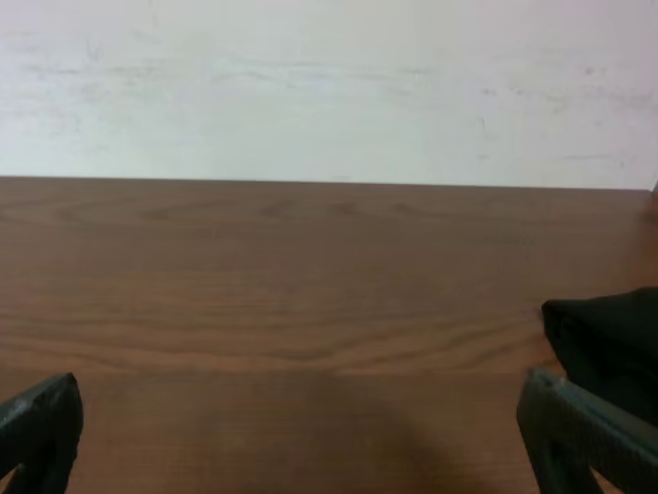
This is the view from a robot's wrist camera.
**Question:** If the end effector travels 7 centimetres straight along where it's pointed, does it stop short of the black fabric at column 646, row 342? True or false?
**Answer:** True

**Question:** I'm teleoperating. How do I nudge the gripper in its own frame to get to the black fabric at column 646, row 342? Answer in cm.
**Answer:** Move the gripper 22.0 centimetres to the right, 10.0 centimetres down and 15.8 centimetres forward.

